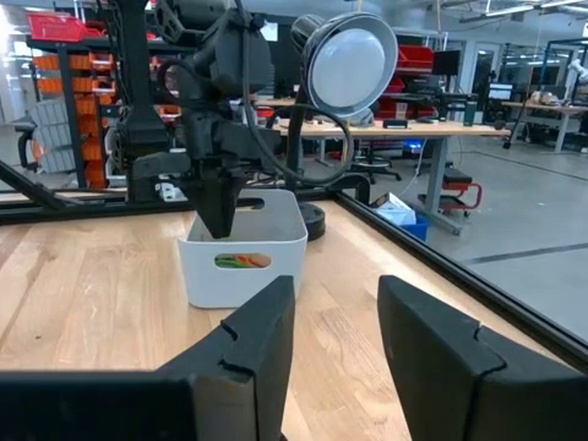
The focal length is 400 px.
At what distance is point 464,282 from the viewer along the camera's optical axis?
479mm

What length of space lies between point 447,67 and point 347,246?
13.826 ft

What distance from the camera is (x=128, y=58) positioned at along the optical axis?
61.1 cm

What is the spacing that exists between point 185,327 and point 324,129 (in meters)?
2.23

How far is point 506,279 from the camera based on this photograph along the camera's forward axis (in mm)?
2296

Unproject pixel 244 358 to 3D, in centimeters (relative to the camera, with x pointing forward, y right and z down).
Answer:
(6.2, -0.8, 2.2)

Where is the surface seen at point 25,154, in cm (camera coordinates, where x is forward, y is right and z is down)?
(329.5, -224.6, -54.6)

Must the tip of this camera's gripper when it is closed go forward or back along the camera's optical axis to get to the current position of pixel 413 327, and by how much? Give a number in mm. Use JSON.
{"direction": "back", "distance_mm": 29}

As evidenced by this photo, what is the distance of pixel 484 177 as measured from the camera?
463.6 centimetres

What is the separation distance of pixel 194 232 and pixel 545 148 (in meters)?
6.78

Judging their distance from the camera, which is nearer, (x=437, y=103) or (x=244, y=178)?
(x=244, y=178)

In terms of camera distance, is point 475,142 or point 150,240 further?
point 475,142

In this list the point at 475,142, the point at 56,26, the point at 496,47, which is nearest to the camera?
the point at 56,26

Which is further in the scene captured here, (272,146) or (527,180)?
(527,180)

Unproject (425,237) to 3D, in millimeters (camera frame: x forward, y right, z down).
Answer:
(2606, 867, 110)

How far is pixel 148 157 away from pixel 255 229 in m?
0.23

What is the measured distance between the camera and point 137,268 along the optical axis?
0.51 metres

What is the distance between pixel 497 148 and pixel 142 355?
258.72 inches

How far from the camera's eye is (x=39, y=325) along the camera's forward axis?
390 millimetres

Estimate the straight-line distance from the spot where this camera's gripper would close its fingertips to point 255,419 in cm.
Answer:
5.4

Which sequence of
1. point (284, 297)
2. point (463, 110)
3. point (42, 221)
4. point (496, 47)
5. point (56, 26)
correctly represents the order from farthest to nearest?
point (496, 47), point (463, 110), point (56, 26), point (42, 221), point (284, 297)

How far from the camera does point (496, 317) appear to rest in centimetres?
42.6

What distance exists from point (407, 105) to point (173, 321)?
3.28m

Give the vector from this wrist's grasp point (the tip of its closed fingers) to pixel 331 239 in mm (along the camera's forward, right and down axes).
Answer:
(511, 47, 10)

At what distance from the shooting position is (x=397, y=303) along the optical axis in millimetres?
89

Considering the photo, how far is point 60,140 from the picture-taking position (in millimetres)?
2595

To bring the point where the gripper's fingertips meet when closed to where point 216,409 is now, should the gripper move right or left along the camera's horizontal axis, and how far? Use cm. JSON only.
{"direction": "left", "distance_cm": 1.9}
